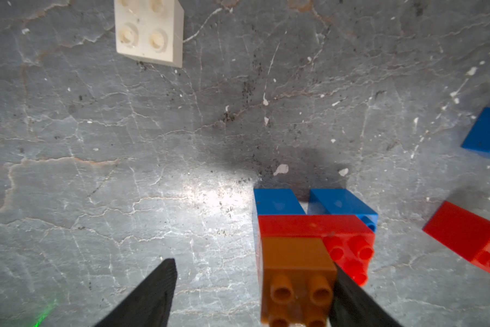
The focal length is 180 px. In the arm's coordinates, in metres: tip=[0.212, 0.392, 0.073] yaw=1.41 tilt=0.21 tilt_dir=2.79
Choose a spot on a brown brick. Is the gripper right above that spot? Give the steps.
Brown brick: at (296, 266)
Spot straight below the gripper: (252, 268)
Offset right in the picture: about 0.018 m
Offset up in the picture: about 0.013 m
Picture right, in the arm's axes = (cos(yaw), sin(yaw)) = (cos(1.41), sin(1.41)) = (0.160, 0.987)
Picture up, in the arm's axes = (-sin(yaw), cos(yaw)) = (-0.987, 0.160)
Move = offset right * picture right + offset up * picture up = 0.018 * (0.160, 0.987) + 0.013 * (-0.987, 0.160) = (-0.010, 0.020) m
New position = tip + move = (0.212, 0.392) + (-0.010, 0.020) = (0.202, 0.412) m
Distance to move = sqrt((-0.010)^2 + 0.020^2) = 0.022 m
Lined up (within 0.02 m)? 0.022 >= 0.02, so no
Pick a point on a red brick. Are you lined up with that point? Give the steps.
Red brick: at (311, 226)
Spot straight below the gripper: (252, 268)
Offset right in the picture: about 0.033 m
Offset up in the picture: about 0.014 m
Picture right, in the arm's axes = (cos(yaw), sin(yaw)) = (cos(1.41), sin(1.41)) = (0.160, 0.987)
Picture up, in the arm's axes = (-sin(yaw), cos(yaw)) = (-0.987, 0.160)
Move = offset right * picture right + offset up * picture up = 0.033 * (0.160, 0.987) + 0.014 * (-0.987, 0.160) = (-0.009, 0.035) m
New position = tip + move = (0.212, 0.392) + (-0.009, 0.035) = (0.203, 0.427) m
Distance to move = sqrt((-0.009)^2 + 0.035^2) = 0.036 m
Lined up (within 0.02 m)? 0.036 >= 0.02, so no
